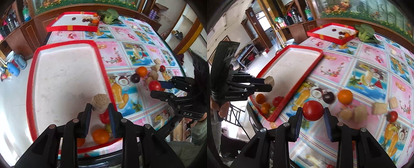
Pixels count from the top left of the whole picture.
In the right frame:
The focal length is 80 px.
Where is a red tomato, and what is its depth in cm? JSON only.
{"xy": [313, 110], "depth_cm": 10.4}
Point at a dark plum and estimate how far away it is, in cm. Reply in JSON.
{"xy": [328, 98], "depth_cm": 17.4}
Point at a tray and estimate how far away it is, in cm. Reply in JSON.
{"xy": [292, 62], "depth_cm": 30.6}
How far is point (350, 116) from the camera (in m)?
0.141
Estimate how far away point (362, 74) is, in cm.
20.4
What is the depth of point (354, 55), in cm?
25.4
